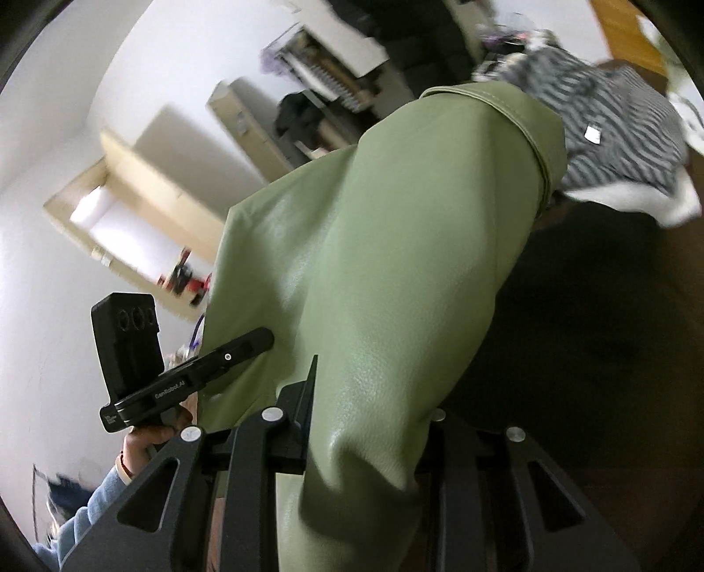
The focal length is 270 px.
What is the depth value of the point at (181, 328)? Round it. 6ft.
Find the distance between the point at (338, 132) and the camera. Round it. 5ft.
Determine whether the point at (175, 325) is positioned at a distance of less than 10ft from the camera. Yes.
